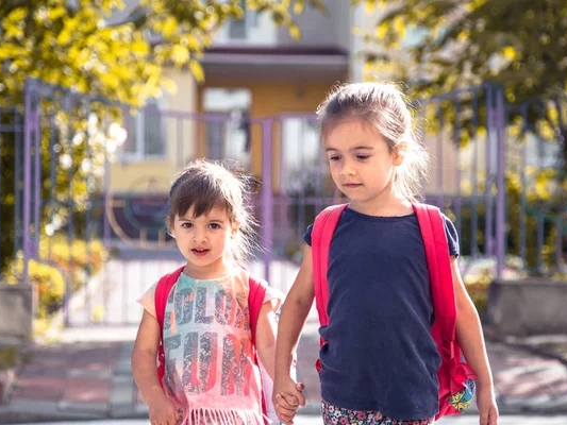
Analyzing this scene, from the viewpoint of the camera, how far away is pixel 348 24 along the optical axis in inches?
856

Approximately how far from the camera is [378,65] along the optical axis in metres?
11.0

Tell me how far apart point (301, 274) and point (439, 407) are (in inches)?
19.6

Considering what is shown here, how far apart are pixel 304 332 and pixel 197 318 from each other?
6.43 meters

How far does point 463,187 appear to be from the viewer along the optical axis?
17.2 meters

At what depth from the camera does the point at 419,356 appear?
8.46 feet

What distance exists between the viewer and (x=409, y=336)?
2.57 meters

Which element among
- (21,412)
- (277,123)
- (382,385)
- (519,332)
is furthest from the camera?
(277,123)

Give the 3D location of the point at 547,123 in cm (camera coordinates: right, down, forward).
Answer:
(232, -78, 923)

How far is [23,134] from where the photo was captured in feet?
29.3

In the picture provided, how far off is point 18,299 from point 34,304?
0.13 m

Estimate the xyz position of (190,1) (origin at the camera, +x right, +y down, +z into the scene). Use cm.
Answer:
(-76, -174, 865)

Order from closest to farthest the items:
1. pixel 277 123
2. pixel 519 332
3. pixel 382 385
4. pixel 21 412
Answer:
pixel 382 385 → pixel 21 412 → pixel 519 332 → pixel 277 123

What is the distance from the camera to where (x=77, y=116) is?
9.33m

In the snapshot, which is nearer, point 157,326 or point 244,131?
point 157,326

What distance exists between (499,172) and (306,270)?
6299mm

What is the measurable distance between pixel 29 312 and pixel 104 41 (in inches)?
104

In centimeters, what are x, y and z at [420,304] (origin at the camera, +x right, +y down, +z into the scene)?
(34, 23, 260)

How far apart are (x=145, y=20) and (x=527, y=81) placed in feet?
10.5

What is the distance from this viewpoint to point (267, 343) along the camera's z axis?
2.82 meters

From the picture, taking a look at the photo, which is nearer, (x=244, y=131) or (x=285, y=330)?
(x=285, y=330)

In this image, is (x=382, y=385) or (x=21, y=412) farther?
(x=21, y=412)

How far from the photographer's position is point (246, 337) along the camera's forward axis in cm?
284
